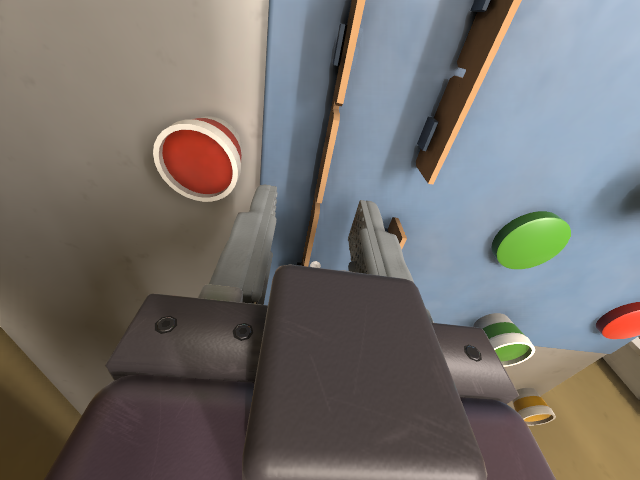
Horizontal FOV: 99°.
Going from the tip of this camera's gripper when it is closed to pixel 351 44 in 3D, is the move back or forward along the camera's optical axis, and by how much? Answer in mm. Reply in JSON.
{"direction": "back", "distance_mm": 43}

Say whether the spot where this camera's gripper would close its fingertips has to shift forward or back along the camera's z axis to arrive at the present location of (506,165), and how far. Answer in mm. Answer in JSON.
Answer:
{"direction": "forward", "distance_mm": 20}

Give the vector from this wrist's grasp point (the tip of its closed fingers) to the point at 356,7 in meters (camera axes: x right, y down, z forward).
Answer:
(0.017, -0.077, -0.050)

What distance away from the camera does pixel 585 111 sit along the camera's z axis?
0.157 meters

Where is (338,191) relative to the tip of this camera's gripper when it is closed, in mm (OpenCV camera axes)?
(16, -18, 31)

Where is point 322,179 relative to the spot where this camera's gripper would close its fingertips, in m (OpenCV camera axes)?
(0.004, -0.019, -0.005)

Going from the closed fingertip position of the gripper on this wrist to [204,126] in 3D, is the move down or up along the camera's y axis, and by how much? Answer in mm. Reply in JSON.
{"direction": "up", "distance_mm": 42}

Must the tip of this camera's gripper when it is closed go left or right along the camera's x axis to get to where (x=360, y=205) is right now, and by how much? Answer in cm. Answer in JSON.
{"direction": "right", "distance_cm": 2.5}

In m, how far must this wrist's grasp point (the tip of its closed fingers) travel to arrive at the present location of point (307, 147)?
0.045

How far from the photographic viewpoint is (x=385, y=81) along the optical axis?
0.148 metres

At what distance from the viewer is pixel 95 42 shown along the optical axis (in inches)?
5.65

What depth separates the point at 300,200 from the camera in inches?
7.61

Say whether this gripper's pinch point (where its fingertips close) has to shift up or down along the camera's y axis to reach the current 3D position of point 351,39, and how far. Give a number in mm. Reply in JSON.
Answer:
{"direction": "up", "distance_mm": 69}

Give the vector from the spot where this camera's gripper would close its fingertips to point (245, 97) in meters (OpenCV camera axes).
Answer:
(-0.041, -0.068, 0.002)

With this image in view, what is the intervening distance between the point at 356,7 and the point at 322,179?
0.245ft

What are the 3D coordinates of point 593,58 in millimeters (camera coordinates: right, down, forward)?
(142, -94, 142)

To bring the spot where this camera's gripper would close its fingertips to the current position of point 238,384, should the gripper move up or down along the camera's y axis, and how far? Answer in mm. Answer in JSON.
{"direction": "down", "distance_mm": 46}

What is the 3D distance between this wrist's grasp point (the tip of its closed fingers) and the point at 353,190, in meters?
0.045
